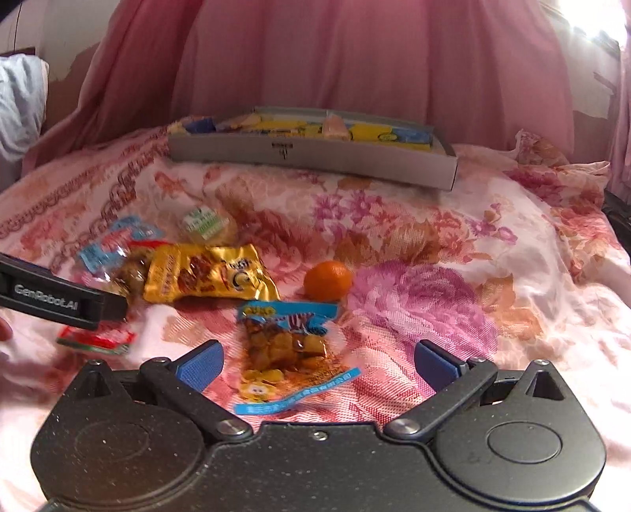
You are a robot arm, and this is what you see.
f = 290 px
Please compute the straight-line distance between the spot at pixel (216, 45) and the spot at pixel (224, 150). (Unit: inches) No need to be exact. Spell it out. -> Fifteen inches.
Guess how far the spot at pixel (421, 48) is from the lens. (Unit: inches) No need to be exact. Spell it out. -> Seventeen inches.
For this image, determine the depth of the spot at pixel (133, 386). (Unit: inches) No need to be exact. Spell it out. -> Three inches.
